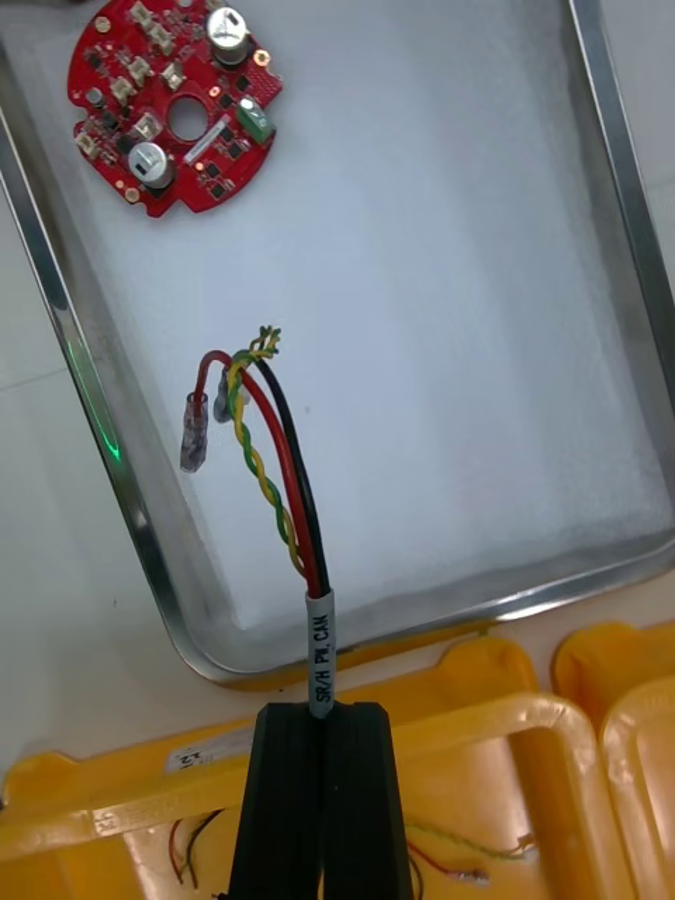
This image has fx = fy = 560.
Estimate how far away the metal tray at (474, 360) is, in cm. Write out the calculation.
Physical span ≈ 25.8 cm
Edges: (65, 353), (650, 223)
Apparent span = √((650 − 65)² + (353 − 223)²) = 599 px
Depth = focal length × physical span / apparent span = 560 × 25.8 / 599 = 24.1 cm
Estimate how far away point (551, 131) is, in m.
0.250
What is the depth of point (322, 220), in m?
0.259
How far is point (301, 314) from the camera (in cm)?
26.5
